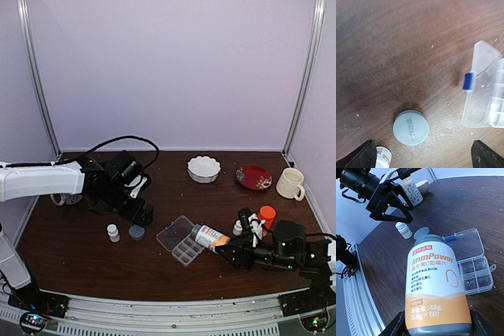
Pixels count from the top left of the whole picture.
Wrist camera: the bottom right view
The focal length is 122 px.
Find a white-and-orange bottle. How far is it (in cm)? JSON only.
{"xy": [436, 293], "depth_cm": 7.9}
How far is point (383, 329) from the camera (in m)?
0.210
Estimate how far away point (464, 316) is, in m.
0.072
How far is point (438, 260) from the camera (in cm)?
10.0
